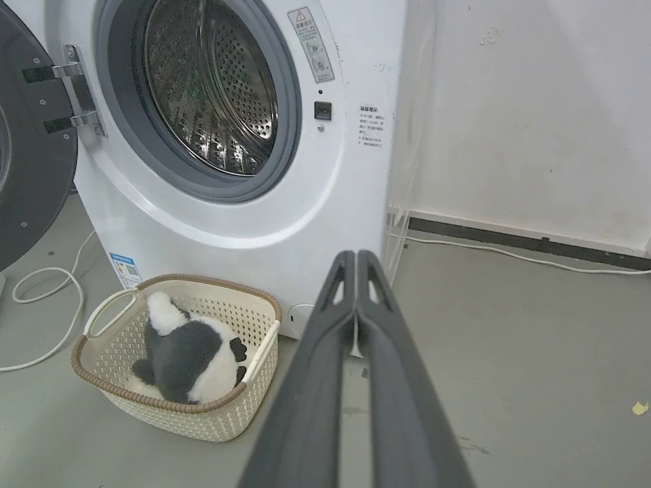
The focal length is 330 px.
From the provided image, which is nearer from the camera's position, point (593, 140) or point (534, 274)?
point (593, 140)

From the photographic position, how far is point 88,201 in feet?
2.179

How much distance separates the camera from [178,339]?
0.572m

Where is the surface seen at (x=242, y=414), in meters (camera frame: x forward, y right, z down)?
(0.511, -0.126, 0.258)

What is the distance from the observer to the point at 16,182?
50.1cm

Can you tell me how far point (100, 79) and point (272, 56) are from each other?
12.13 inches

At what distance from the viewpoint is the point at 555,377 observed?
0.619 m

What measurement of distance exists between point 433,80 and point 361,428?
78.0 cm

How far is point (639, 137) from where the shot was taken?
70.1cm

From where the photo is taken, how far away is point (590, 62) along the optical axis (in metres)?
0.664

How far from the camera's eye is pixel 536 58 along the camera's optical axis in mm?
697

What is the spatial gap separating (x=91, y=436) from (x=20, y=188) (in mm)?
414

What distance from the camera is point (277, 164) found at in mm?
482

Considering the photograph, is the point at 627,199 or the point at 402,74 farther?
the point at 627,199

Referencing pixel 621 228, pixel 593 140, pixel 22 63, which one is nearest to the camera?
pixel 22 63

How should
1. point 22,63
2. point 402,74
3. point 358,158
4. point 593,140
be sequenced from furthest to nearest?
point 593,140 > point 22,63 > point 358,158 > point 402,74

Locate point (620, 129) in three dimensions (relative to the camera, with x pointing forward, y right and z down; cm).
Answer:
(70.6, 68.4, -26.8)

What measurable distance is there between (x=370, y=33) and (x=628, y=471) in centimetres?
74.1

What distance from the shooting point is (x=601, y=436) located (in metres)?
0.523

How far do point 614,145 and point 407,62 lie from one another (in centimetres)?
69.7

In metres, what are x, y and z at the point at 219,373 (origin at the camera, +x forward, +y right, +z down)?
(0.551, -0.172, 0.211)

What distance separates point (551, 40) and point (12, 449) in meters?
1.281

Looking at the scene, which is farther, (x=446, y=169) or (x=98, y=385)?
(x=446, y=169)
